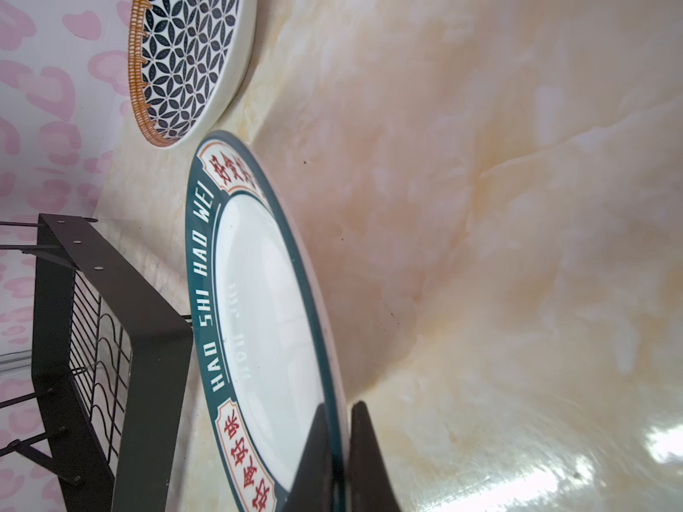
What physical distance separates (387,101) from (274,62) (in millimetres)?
114

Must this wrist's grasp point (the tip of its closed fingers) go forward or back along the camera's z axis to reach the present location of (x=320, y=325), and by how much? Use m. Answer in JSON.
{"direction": "back", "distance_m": 0.018}

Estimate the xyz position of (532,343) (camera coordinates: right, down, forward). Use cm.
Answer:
(8.9, 3.8, 13.5)

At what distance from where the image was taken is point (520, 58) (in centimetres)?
13.7

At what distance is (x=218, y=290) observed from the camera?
0.20m

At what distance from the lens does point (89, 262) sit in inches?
12.74

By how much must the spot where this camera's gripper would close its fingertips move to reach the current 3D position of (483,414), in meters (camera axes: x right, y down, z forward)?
(0.073, 0.025, 0.052)

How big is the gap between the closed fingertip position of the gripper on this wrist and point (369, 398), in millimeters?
99

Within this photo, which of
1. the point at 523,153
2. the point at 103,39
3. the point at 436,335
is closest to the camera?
the point at 523,153

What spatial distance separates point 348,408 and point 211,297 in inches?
4.83

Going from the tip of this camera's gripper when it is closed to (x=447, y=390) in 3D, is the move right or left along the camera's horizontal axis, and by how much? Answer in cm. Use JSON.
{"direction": "right", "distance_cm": 5.8}

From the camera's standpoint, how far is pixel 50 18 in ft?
1.10

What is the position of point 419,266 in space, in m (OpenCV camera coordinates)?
(0.045, 0.005, 0.166)

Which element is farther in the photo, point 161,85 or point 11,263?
point 11,263

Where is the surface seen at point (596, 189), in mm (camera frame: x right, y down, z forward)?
(107, -26, 122)

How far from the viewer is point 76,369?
1.707 ft

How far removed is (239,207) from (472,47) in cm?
14.6

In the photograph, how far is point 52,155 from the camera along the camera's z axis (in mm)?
441

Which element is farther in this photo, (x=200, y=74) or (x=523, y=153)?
(x=200, y=74)

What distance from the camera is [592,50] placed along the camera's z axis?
0.12m

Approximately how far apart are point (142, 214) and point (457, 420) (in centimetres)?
42.2

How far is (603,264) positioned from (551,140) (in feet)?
0.18

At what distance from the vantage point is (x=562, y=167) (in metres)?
0.13

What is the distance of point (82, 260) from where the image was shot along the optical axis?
32.2 centimetres

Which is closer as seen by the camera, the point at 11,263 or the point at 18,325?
the point at 11,263

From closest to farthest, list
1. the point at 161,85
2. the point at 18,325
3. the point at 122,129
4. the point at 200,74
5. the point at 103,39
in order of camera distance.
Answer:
the point at 200,74
the point at 161,85
the point at 103,39
the point at 122,129
the point at 18,325

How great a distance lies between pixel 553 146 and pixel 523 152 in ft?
0.04
